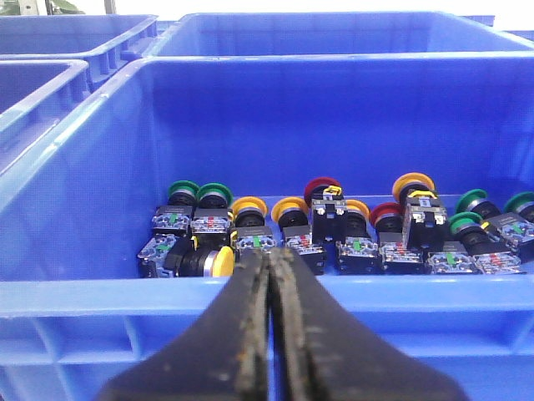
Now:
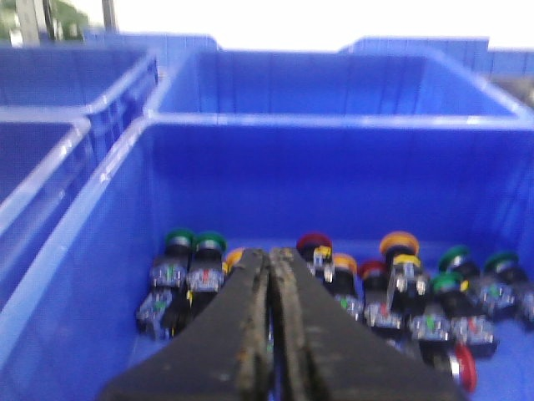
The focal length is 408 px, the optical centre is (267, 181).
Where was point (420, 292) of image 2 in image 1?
[439, 222]
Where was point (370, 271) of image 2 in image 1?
[383, 214]
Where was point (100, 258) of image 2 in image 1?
[97, 179]
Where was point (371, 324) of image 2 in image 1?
[387, 261]
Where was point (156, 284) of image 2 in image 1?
[159, 227]
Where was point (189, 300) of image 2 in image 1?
[194, 242]
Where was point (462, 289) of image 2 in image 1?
[483, 227]
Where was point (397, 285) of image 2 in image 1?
[413, 217]
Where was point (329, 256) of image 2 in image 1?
[340, 195]
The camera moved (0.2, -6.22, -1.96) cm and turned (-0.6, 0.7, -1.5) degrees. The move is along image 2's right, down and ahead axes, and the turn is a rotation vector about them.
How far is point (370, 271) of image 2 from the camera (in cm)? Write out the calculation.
Same point in image 1: (383, 214)
Lens distortion: small
With the camera's turn undone = (383, 214) rotated by (0.6, -0.7, 1.5) degrees = (377, 213)
Parallax in y = 213 − 271 = -58 px
Pixels from centre = 213 − 181 = 32 px
Depth = (focal length × move down − pixels from centre × move ahead) ÷ parallax = (408 × (-6.22) − 32 × (-1.96)) ÷ (-58) = (-2537.76 − (-62.72)) ÷ (-58) = -2475.04 ÷ (-58) = 42.7 cm
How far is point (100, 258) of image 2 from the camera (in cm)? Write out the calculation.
Same point in image 1: (97, 179)
Lens distortion: small
With the camera's turn undone = (97, 179) rotated by (0.6, -0.7, 1.5) degrees = (91, 170)
Parallax in y = 170 − 258 = -88 px
Pixels from centre = 170 − 181 = -11 px
Depth = (focal length × move down − pixels from centre × move ahead) ÷ parallax = (408 × (-6.22) − (-11) × (-1.96)) ÷ (-88) = (-2537.76 − 21.56) ÷ (-88) = -2559.32 ÷ (-88) = 29.1 cm
